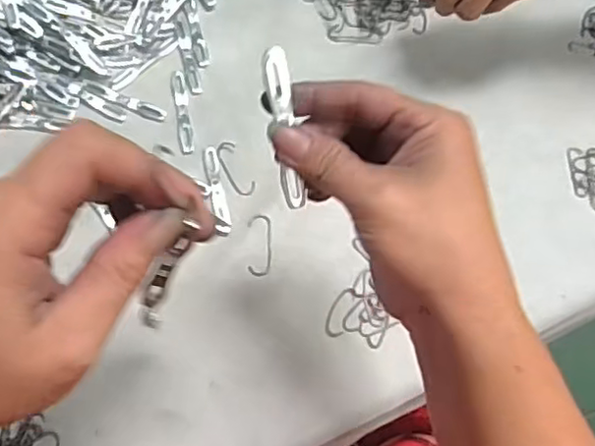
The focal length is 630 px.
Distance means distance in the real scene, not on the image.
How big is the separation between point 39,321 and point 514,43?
0.470 meters

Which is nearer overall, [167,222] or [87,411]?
[167,222]

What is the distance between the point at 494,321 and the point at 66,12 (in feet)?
1.271

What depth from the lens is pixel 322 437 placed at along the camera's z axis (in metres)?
0.412

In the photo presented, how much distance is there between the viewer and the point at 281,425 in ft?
1.329

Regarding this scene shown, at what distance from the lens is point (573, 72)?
1.781 ft

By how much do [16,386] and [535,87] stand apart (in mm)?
473

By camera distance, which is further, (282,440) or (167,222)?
(282,440)

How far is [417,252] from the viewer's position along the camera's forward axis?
24.5 centimetres

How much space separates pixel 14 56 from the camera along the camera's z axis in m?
0.457

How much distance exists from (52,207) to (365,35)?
39.6 centimetres

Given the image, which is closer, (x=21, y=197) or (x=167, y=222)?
(x=21, y=197)

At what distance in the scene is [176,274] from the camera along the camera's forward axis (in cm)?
42.6

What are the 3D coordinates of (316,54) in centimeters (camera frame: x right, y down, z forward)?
(1.4, -13.6, 51.3)

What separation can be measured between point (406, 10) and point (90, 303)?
427mm

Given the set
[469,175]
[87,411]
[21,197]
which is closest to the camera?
[21,197]

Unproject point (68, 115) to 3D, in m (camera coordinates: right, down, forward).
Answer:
(-0.173, -0.081, 0.459)

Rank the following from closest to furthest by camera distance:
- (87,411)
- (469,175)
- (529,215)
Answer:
(469,175) < (87,411) < (529,215)

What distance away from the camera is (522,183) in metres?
0.501

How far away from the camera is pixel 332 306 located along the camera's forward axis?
439 millimetres

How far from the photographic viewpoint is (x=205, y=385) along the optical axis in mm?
408

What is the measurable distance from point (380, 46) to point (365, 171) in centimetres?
29.4

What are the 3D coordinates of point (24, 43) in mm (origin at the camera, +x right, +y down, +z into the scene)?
(-206, -135, 456)
